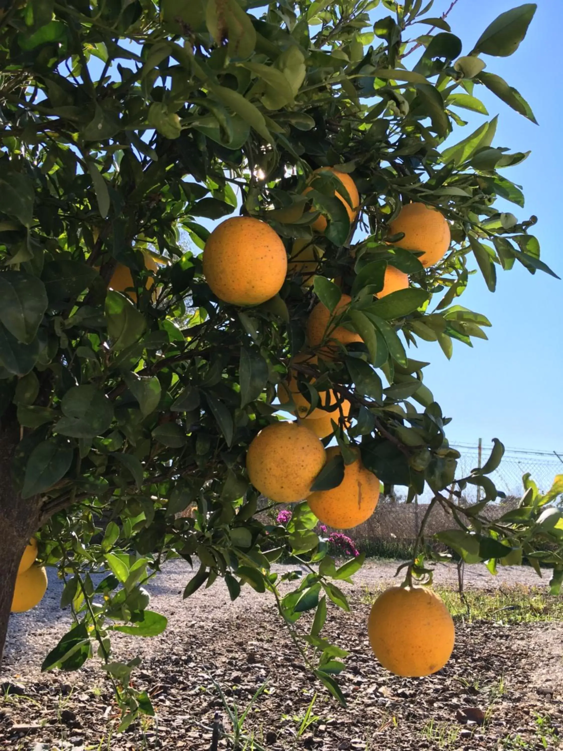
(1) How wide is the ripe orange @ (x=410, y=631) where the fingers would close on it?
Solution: 8.5cm.
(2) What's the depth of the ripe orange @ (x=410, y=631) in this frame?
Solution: 96.1cm.
